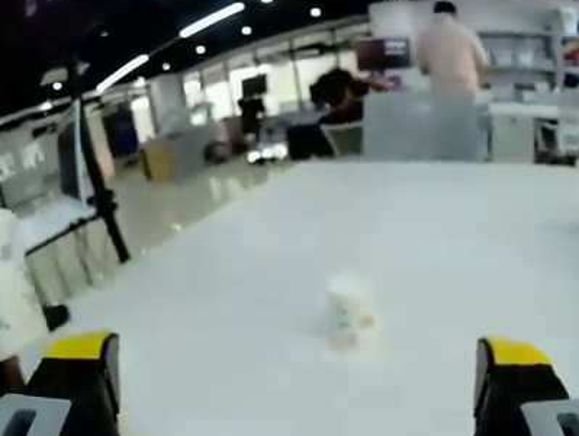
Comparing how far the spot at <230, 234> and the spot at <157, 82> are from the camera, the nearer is the spot at <230, 234>.
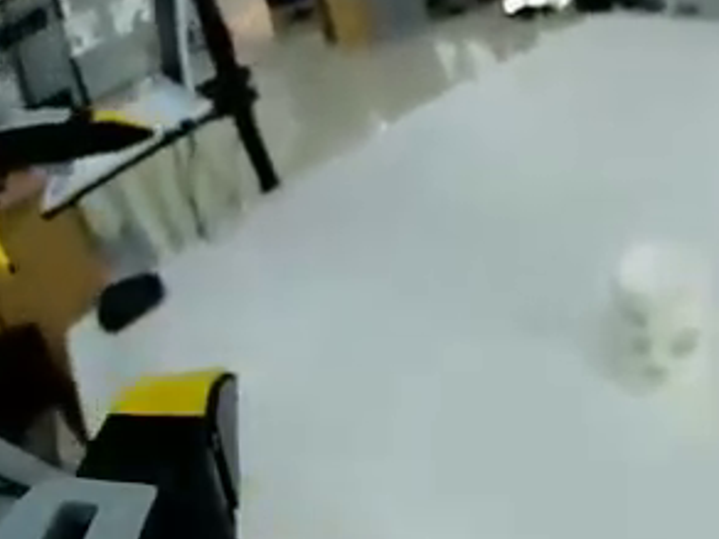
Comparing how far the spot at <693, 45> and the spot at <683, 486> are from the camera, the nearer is the spot at <683, 486>.
